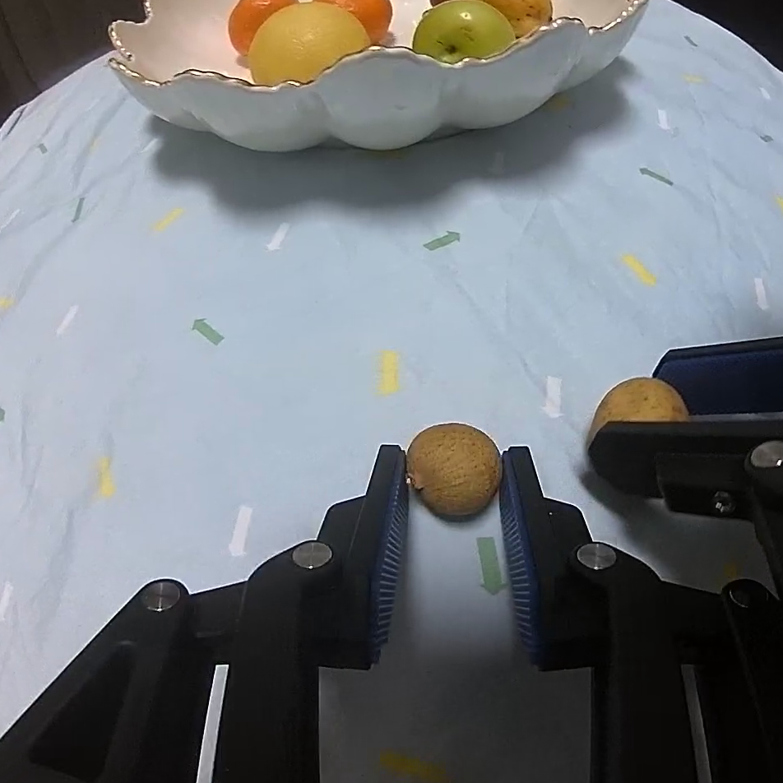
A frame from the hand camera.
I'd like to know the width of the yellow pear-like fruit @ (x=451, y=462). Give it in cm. ~2cm
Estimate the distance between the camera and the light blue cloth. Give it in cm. ~15cm
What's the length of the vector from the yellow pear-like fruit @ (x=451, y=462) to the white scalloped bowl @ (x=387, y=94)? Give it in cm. ~11cm
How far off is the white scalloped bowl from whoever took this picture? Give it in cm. ~15cm
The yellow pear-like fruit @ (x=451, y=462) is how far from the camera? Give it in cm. ~11cm
